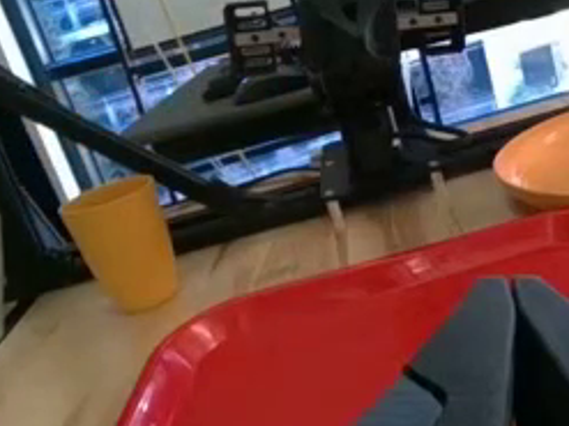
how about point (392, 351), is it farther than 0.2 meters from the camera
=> Yes.
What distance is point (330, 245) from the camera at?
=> 0.687 meters.
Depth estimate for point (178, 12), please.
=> 3.116 meters.
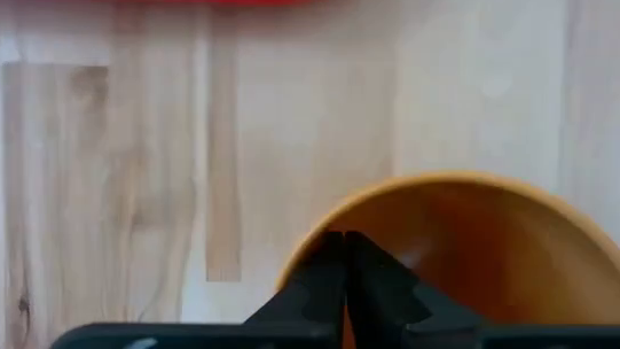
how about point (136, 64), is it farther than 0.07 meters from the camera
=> Yes.
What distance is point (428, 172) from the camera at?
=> 0.170 meters.
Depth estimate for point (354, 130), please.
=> 0.167 meters.
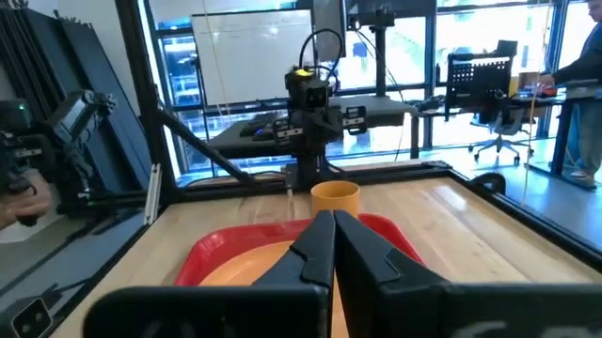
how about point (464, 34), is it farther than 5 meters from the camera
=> No.
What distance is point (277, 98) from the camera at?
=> 3.071 meters.
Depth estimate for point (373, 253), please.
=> 0.073 meters.
